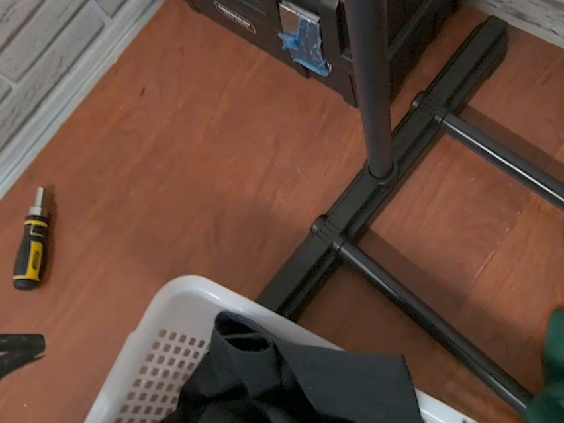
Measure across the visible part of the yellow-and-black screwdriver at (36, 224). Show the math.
True span ≈ 11.7 cm
Endpoints: (24, 289), (43, 189)
Span in the image = √((43 - 24)² + (289 - 189)²) = 102 px
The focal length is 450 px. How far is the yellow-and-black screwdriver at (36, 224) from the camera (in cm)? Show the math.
Depth = focal length · true span / span in the image = 450 · 11.7 / 102 = 51.6 cm
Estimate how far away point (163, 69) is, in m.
0.59
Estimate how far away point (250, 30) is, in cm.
52.4
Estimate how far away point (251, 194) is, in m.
0.50
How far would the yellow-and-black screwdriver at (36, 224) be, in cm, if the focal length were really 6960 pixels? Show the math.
Depth = focal length · true span / span in the image = 6960 · 11.7 / 102 = 798.4 cm
